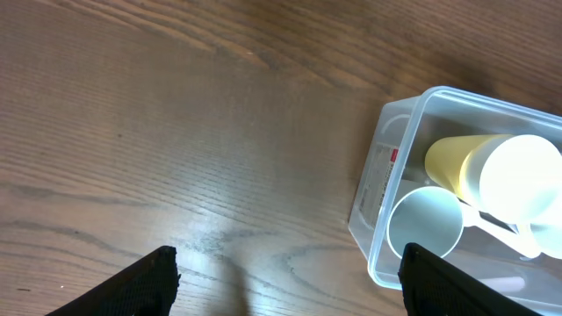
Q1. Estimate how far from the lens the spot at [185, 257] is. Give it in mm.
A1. The depth is 337 mm.

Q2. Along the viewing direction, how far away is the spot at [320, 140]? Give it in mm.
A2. 331 mm from the camera.

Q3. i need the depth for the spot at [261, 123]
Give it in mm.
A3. 321 mm.

